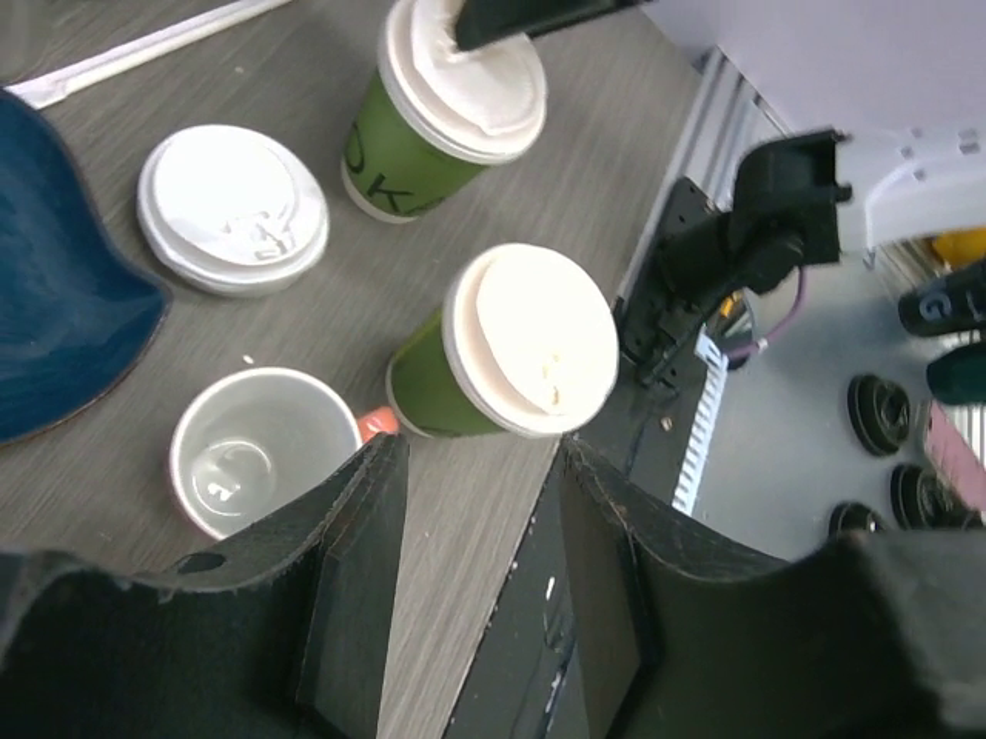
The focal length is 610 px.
Is the mug @ [254, 454] found on the right side of the jaws from the camera's view? Write 1 for yes and 0 for no. -> 0
From the fingertips, how far forward (along the gripper axis) is the mug @ [254, 454]? Use cm. Round it. Don't use digits. -> Eight centimetres
